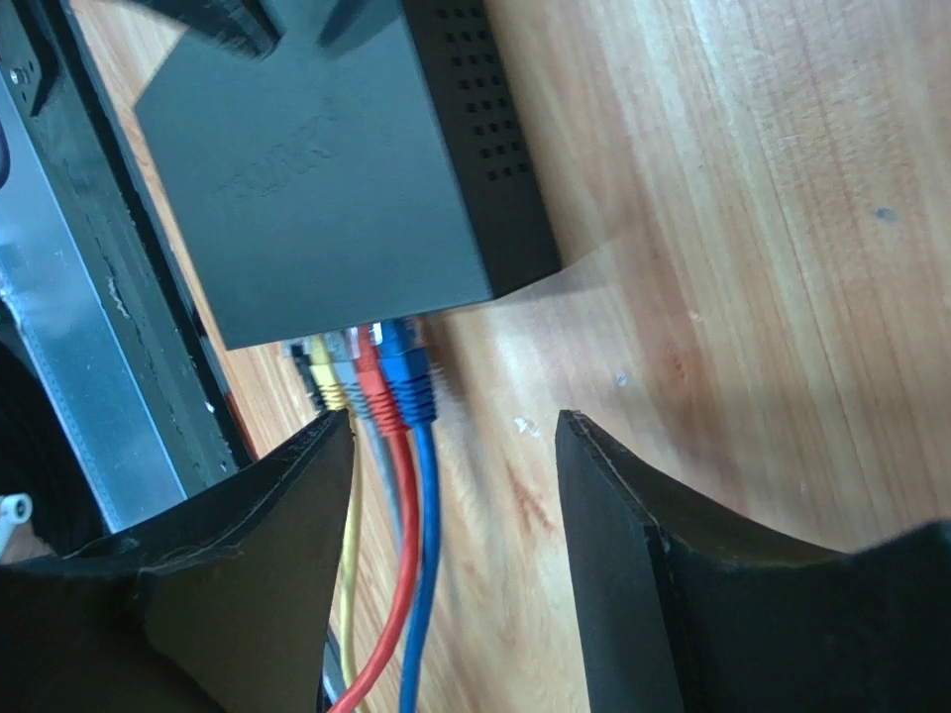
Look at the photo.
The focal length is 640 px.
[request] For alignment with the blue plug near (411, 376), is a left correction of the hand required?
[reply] Yep
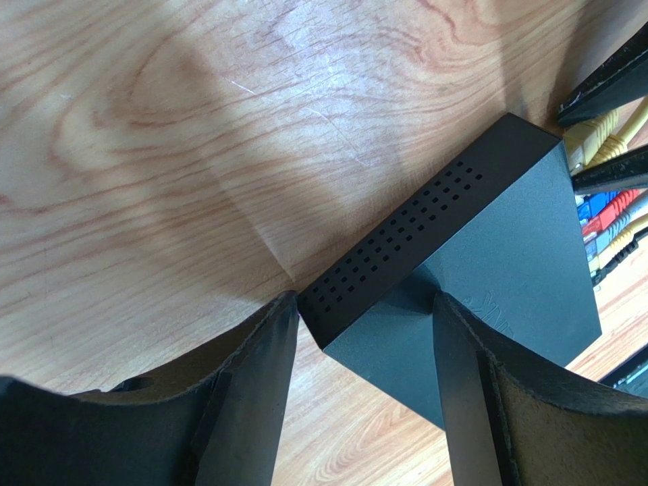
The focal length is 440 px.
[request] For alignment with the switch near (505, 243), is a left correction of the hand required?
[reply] Nope
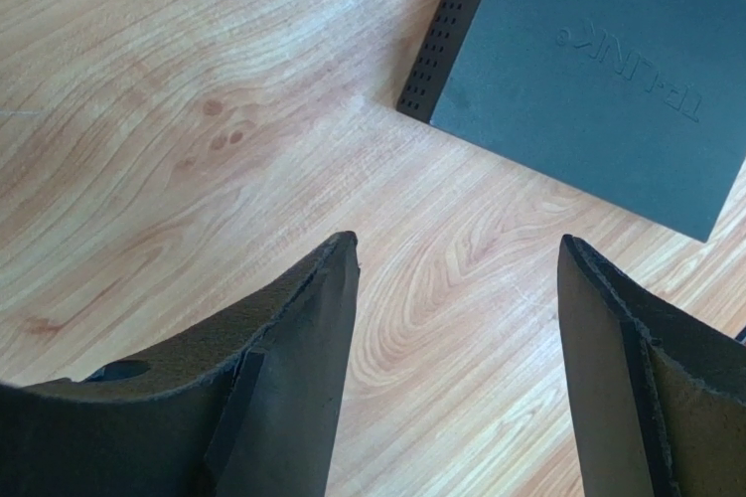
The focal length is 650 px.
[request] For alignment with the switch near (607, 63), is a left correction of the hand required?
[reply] Nope
